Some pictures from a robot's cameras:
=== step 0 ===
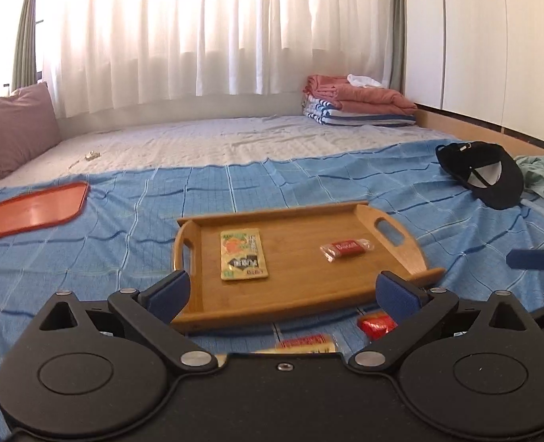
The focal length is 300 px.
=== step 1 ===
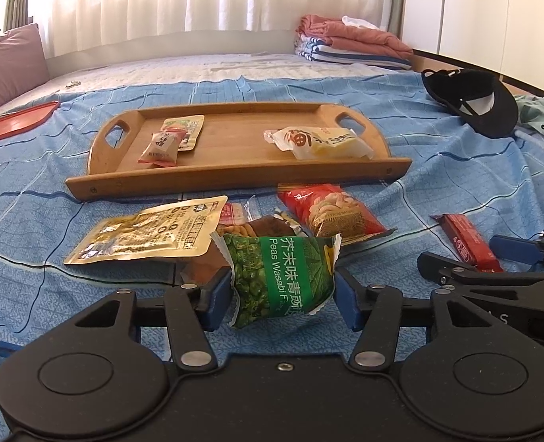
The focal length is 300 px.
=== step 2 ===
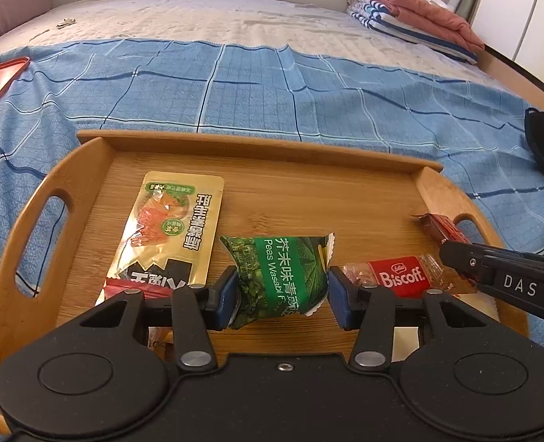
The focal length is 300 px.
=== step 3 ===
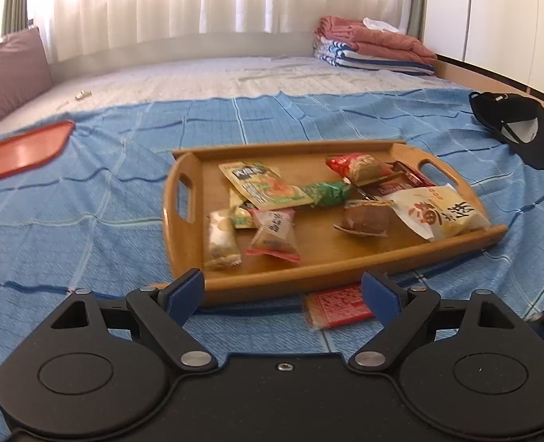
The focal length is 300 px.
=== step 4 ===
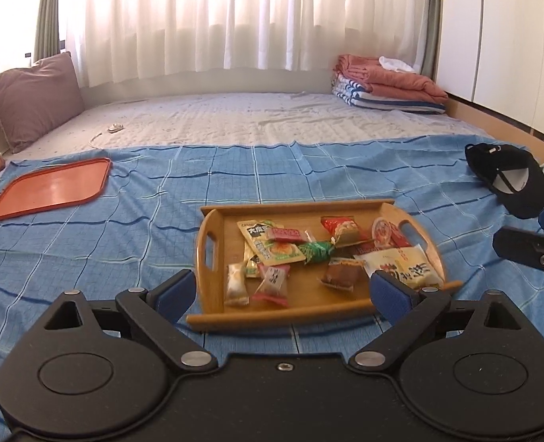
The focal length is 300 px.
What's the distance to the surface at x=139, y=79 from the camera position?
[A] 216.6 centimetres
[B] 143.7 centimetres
B
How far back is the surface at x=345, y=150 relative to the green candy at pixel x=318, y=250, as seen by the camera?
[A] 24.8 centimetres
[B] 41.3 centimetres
B
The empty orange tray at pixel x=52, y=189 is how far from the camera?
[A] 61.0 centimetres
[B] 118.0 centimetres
A
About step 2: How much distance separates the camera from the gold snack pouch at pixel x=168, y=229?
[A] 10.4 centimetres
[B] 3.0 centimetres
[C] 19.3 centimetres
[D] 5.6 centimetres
C
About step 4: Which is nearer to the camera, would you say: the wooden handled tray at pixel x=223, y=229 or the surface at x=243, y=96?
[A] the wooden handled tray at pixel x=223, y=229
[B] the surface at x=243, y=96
A
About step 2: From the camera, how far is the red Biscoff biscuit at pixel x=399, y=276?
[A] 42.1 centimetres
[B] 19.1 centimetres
B
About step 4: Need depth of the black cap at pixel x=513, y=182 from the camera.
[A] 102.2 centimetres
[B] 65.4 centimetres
B
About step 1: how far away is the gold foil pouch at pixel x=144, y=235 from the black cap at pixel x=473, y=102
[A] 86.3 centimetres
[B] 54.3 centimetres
A
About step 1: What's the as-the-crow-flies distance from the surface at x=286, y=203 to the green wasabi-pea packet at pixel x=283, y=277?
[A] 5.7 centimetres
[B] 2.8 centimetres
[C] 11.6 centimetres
C
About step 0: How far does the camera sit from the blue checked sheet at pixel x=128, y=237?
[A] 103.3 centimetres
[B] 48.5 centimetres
B
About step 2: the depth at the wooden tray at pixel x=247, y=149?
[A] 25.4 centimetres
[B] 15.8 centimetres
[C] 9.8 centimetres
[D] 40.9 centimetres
A
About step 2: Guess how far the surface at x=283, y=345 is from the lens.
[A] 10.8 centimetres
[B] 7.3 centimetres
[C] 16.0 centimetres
C
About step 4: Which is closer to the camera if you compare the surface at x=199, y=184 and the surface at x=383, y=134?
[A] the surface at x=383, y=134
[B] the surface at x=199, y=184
B
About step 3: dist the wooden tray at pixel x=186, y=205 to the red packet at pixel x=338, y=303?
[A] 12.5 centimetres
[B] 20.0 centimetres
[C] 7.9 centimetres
B
